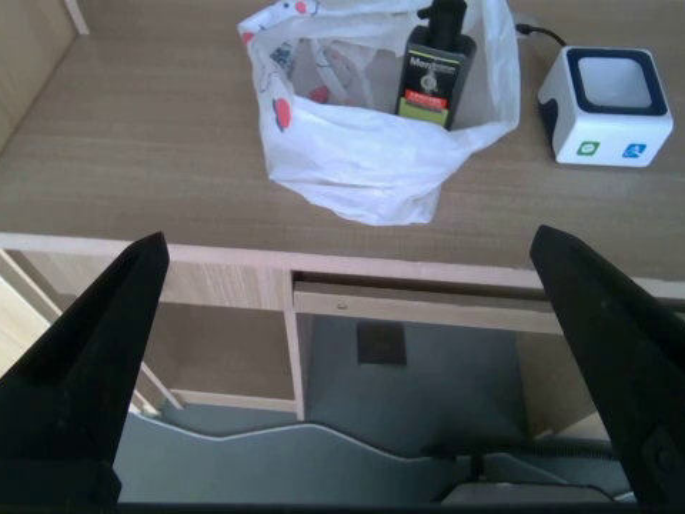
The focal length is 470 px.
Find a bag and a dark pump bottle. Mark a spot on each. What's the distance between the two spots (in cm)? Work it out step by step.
Bag: at (366, 159), depth ≈ 38.8 cm
Dark pump bottle: at (438, 47), depth ≈ 41.9 cm
Offset across the image ≈ 12.8 cm
Depth offset = 41.9 - 38.8 = 3.1 cm
Straight-line distance = sqrt(offset across the image^2 + depth offset^2) = sqrt(12.8^2 + 3.1^2) = 13.2 cm
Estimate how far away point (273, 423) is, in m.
1.017
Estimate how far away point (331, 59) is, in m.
0.542
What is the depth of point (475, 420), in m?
1.018
